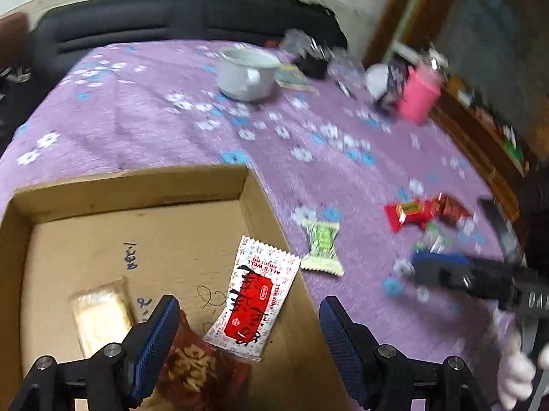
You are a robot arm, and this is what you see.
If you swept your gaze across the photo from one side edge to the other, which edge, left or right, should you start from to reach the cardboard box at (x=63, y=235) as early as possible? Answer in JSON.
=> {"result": "left"}
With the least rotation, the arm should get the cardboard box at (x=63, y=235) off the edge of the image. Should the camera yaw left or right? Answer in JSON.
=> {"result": "right"}
